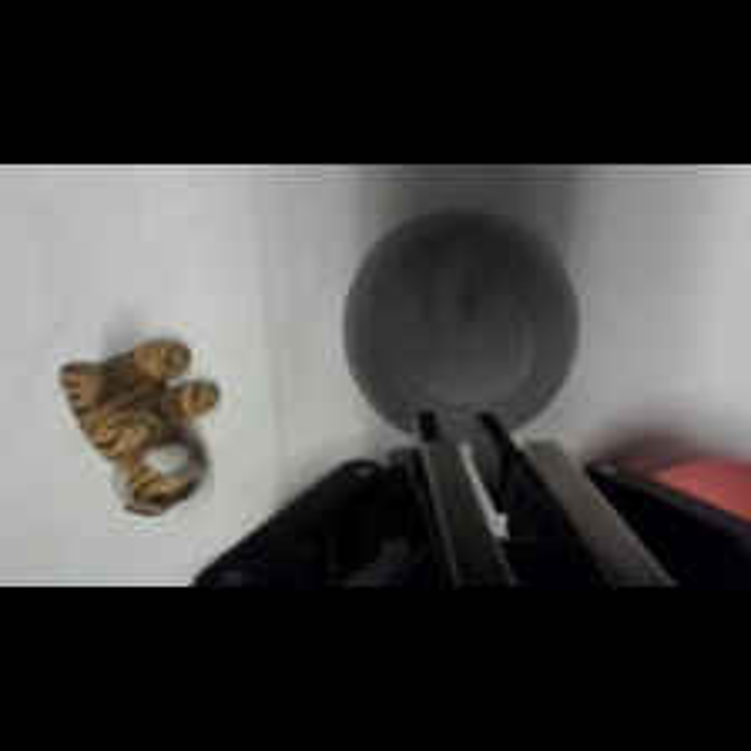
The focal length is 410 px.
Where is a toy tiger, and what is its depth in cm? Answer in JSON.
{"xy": [122, 403], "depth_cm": 30.0}
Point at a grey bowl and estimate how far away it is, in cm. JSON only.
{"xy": [454, 316], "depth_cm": 24.7}
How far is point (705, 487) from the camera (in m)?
0.32
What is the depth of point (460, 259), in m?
0.24
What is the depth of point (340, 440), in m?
0.34
